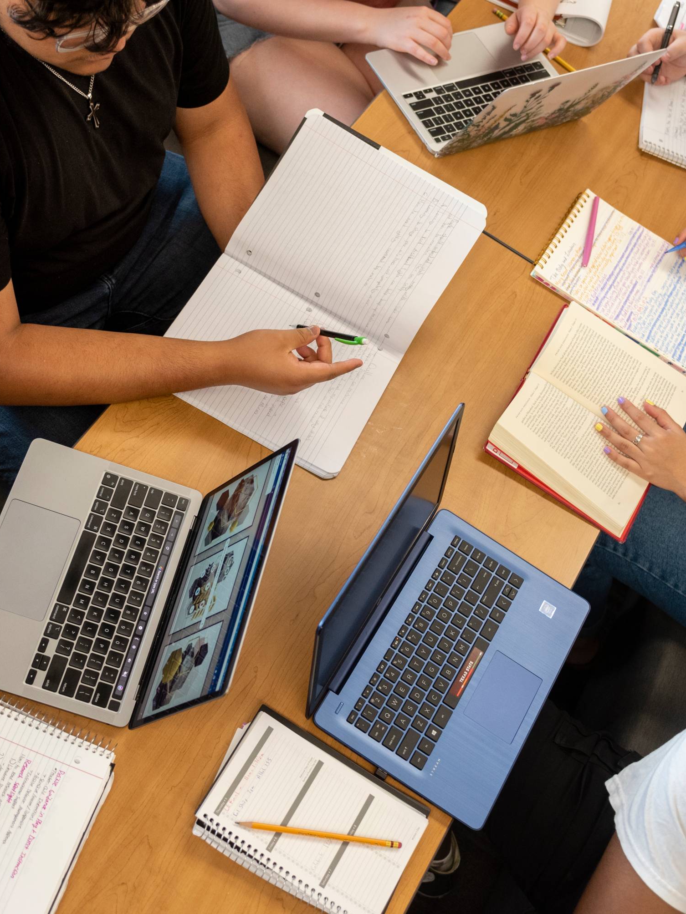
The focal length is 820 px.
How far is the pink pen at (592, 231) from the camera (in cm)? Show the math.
Edge pixels: (598, 196), (583, 267)
True span parallel to the image plane ≈ 12.8 cm
Span in the image = √((598 − 583)² + (267 − 196)²) = 73 px
Depth = focal length × true span ÷ span in the image = 820 × 12.8 ÷ 73 = 143.8 cm
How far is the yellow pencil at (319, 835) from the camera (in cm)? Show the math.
Edge pixels: (237, 823), (403, 844)
True span parallel to the image plane ≈ 19.2 cm
Span in the image = √((403 − 237)² + (844 − 823)²) = 167 px
Depth = focal length × true span ÷ span in the image = 820 × 19.2 ÷ 167 = 94.3 cm
